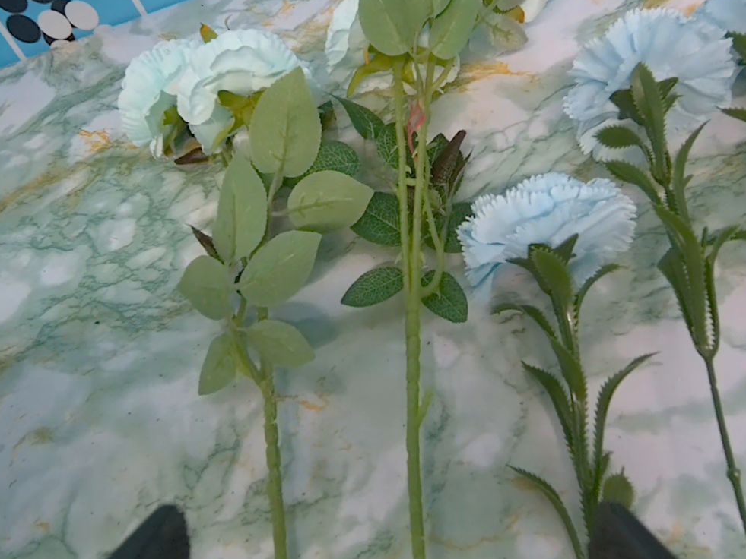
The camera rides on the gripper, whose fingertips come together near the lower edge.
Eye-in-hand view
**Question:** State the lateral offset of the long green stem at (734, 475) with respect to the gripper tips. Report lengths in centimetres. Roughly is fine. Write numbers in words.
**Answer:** right thirteen centimetres

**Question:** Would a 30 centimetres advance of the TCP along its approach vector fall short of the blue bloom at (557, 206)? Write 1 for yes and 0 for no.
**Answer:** 0

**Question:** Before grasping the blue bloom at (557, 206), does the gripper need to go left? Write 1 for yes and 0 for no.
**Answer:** 0

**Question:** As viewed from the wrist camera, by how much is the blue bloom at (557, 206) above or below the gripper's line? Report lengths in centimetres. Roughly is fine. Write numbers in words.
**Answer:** up one centimetre

